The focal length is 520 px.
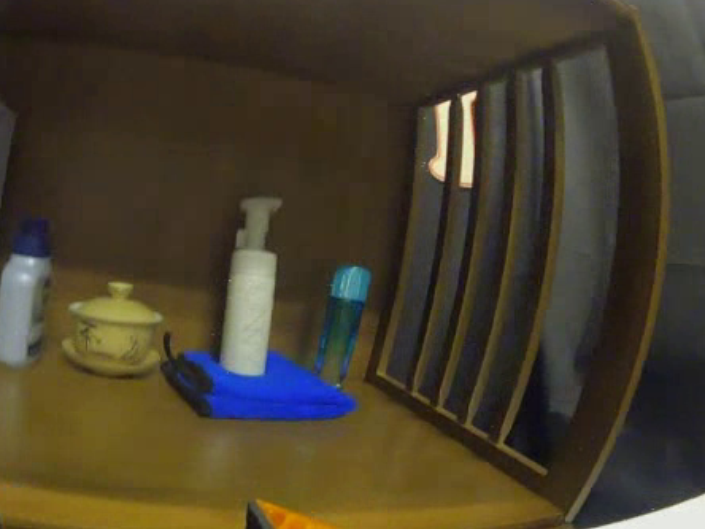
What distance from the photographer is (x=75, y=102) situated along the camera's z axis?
46.7 centimetres

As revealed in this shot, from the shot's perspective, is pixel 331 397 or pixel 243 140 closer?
pixel 331 397

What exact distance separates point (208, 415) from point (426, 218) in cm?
35.9

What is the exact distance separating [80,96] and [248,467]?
44.9 centimetres

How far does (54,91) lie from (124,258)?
22.3 centimetres

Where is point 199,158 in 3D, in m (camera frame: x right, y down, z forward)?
(-0.159, -0.133, 0.535)

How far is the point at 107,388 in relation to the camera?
0.377 metres

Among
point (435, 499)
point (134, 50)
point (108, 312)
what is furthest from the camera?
point (134, 50)

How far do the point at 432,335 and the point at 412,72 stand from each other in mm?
306

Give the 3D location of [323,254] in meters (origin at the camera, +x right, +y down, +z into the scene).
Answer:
(-0.034, -0.012, 0.605)

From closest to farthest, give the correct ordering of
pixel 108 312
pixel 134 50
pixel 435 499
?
pixel 435 499 → pixel 108 312 → pixel 134 50

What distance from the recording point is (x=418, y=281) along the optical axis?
0.599 meters

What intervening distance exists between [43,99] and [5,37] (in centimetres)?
10.0

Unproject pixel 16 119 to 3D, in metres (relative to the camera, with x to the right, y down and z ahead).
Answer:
(-0.330, -0.183, 0.438)

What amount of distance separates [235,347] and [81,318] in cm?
14.3

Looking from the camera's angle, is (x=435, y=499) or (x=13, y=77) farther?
(x=13, y=77)

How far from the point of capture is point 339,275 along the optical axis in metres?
0.521

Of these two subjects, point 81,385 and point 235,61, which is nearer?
point 81,385

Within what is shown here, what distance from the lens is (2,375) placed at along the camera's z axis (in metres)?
0.331

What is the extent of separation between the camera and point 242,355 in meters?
0.457

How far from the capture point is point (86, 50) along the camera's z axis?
46.7cm

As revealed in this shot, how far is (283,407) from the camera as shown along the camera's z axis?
16.00 inches

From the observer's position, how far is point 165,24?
431 millimetres
